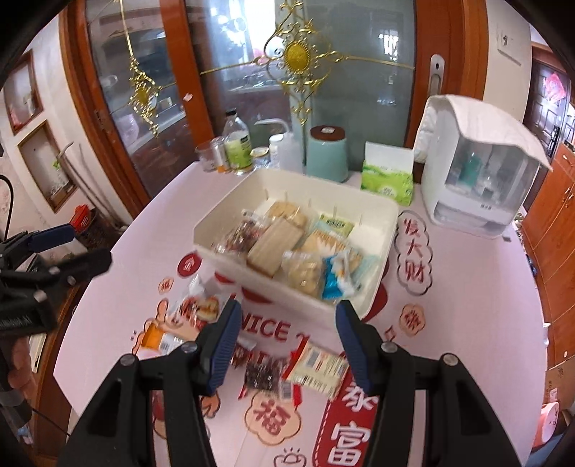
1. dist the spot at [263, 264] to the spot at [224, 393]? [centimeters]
21.6 cm
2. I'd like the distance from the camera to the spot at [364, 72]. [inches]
15.1 in
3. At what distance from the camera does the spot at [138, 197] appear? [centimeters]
109.4 cm
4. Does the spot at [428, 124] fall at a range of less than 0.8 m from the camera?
Yes
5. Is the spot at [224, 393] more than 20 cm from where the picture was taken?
Yes
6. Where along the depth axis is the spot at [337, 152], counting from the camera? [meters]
0.474 m
